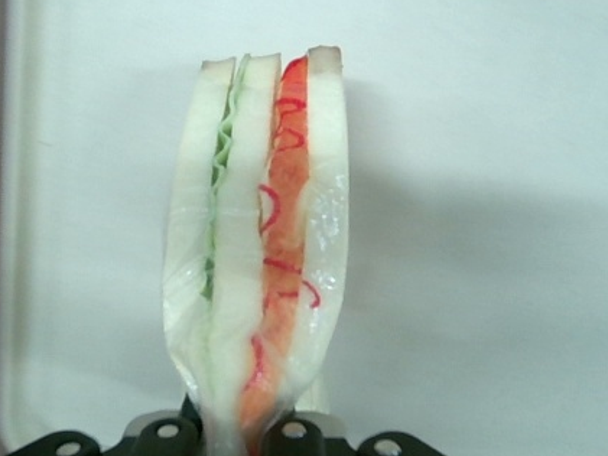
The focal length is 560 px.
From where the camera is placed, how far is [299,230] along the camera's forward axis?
0.447 ft

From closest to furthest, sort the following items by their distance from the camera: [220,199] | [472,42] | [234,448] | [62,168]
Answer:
[234,448] → [220,199] → [472,42] → [62,168]

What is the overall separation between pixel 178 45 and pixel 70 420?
7.39 inches

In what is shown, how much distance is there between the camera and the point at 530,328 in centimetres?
24.9

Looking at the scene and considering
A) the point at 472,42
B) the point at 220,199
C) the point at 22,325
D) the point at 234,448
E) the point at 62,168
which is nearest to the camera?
the point at 234,448

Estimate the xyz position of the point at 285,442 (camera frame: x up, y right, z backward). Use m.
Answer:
(-0.043, -0.004, -0.114)

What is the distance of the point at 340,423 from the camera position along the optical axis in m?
0.128

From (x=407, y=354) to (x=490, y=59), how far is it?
0.131 metres

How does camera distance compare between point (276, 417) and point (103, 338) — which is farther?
point (103, 338)

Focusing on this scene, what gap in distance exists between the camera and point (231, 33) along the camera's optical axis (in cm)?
22.2

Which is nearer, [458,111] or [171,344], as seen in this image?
[171,344]

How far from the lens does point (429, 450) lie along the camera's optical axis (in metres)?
0.111

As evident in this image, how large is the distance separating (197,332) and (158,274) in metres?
0.128

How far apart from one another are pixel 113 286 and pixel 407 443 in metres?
0.178

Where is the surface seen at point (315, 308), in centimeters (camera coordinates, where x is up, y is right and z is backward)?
(-1.8, 0.3, -13.1)

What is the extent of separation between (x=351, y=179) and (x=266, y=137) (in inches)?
3.57

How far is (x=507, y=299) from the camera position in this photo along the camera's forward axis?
0.807ft

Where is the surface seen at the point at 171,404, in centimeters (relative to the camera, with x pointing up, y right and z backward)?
(-8.5, -6.4, -26.9)

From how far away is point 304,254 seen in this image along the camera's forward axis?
0.441 ft

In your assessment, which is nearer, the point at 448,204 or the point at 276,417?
the point at 276,417

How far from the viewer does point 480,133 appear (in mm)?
227

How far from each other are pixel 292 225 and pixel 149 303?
141mm

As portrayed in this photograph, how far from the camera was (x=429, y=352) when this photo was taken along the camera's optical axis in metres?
0.255
